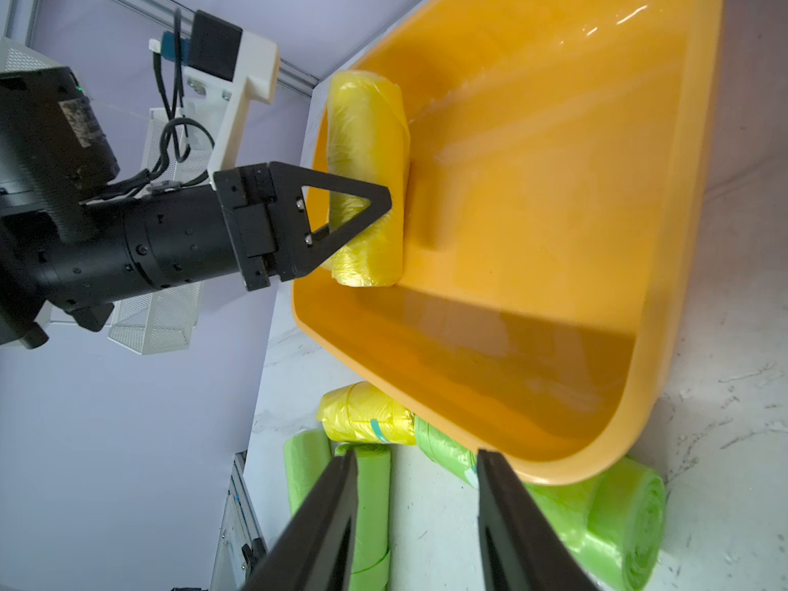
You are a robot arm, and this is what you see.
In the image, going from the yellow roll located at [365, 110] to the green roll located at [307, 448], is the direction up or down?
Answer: down
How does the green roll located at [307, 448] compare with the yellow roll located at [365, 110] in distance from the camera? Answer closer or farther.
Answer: farther
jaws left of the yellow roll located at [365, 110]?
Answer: no
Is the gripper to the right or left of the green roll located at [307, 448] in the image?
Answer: right
